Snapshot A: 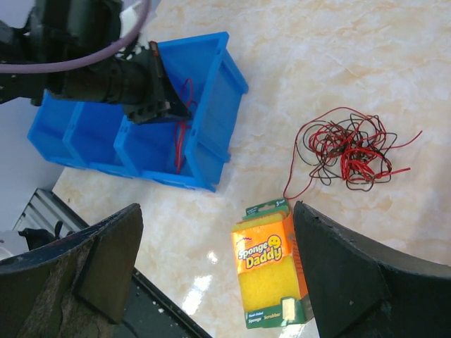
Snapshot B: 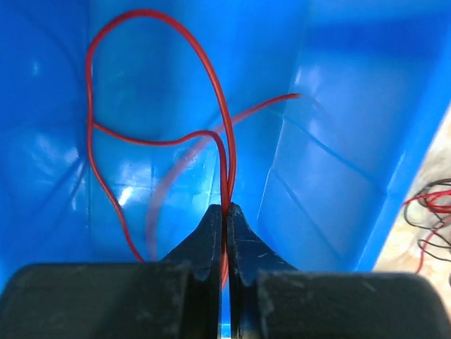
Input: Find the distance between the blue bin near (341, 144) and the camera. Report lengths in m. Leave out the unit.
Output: 0.137
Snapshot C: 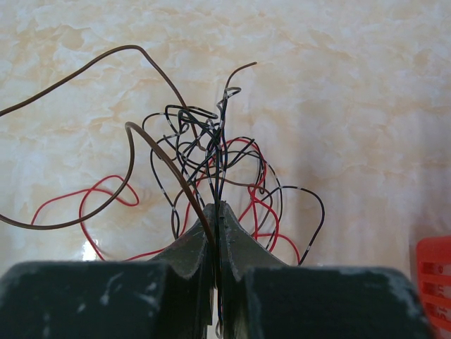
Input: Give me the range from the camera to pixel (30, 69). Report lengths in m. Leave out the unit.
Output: 0.288
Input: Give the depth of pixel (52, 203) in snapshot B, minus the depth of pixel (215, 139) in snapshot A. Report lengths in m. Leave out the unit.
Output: -0.298
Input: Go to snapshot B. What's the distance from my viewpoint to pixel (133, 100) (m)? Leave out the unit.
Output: 0.184
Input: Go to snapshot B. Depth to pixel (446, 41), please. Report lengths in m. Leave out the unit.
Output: 0.089
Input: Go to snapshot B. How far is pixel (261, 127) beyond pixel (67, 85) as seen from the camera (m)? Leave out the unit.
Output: 0.058
